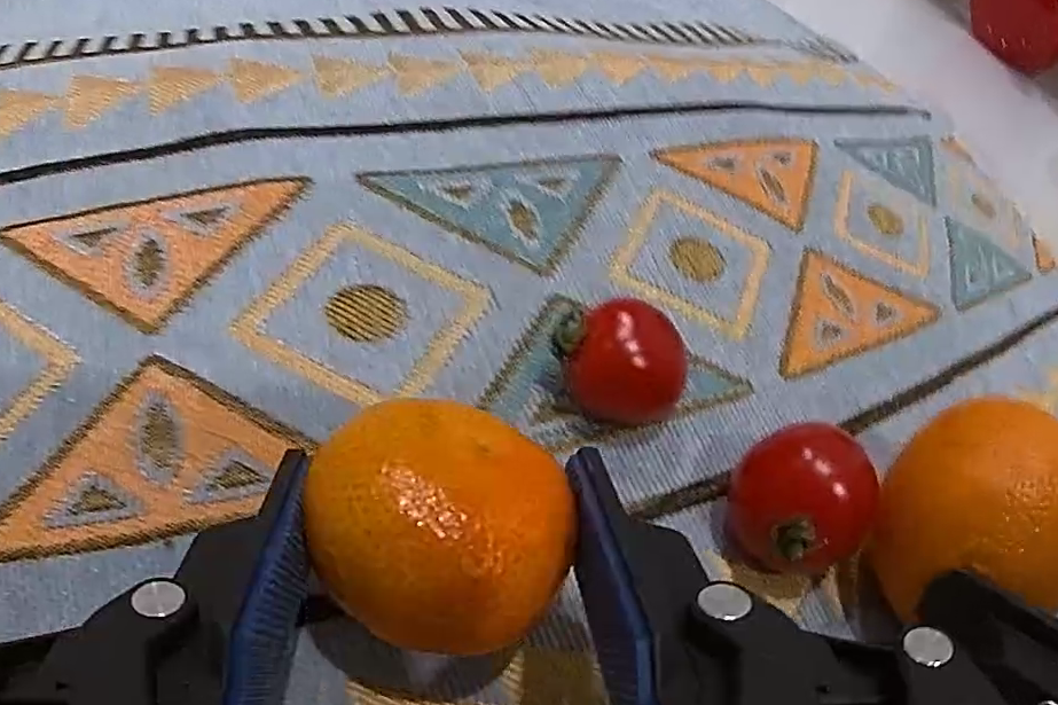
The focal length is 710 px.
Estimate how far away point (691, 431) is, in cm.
16.1
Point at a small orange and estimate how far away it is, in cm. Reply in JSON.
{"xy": [439, 523], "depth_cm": 9.4}
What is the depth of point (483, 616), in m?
0.094
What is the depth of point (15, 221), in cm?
16.4
